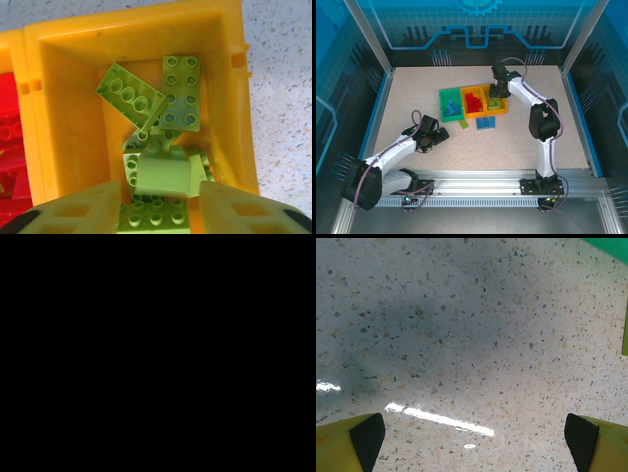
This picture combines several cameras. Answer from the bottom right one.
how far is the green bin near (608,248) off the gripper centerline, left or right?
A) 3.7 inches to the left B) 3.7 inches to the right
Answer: B) 3.7 inches to the right
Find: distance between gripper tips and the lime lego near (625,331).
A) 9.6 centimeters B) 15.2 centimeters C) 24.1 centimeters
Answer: B) 15.2 centimeters
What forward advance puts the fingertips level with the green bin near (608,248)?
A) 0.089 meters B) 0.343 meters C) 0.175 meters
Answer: A) 0.089 meters
